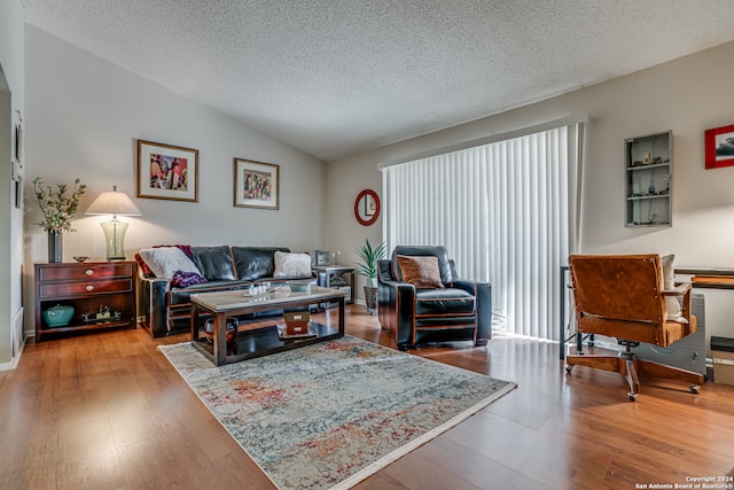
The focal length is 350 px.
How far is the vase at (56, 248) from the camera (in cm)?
360.9
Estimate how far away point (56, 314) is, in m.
3.55
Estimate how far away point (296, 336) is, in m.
3.32
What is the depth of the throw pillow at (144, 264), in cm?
399.6
